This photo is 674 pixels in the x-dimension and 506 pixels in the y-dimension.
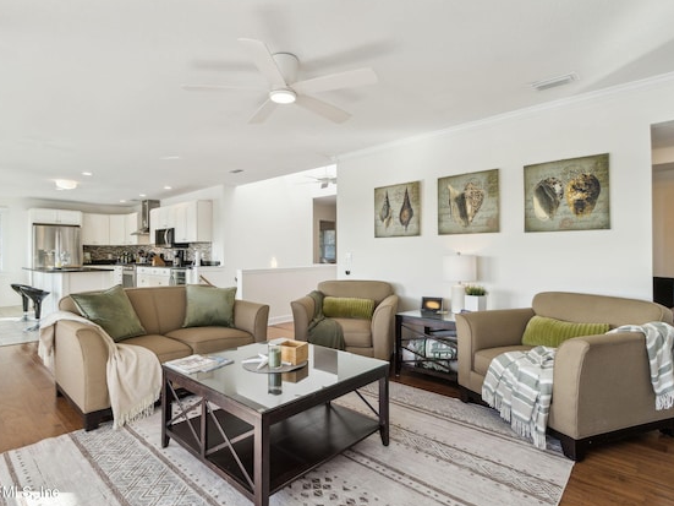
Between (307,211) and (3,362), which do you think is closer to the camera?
(3,362)

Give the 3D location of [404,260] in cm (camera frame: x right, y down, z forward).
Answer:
(78, 9, 452)

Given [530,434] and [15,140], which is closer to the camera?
[530,434]

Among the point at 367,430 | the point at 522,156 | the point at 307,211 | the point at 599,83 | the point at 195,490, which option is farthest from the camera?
the point at 307,211

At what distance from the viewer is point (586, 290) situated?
10.9ft

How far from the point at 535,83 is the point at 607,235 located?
1.37 meters

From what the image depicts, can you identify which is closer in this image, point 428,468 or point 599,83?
point 428,468

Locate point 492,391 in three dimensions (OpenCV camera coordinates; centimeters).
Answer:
(107, 96, 270)

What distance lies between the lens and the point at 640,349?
237cm

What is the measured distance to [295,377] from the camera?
2176 mm

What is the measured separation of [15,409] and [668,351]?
14.8 feet

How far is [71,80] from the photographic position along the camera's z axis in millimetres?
2711

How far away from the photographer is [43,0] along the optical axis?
6.03ft

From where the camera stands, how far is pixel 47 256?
8203 mm

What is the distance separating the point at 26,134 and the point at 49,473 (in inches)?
141

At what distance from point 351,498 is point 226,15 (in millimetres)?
2579

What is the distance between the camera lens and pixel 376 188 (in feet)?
15.6

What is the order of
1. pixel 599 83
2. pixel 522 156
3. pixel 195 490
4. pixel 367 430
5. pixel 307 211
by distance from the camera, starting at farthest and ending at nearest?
pixel 307 211 → pixel 522 156 → pixel 599 83 → pixel 367 430 → pixel 195 490

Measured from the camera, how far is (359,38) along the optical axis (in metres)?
2.31

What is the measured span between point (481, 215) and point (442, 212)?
1.39ft

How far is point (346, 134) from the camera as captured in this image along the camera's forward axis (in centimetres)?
417

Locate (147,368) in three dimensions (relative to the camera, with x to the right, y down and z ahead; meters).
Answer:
(-1.39, 0.84, 2.70)

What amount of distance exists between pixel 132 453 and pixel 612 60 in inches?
159
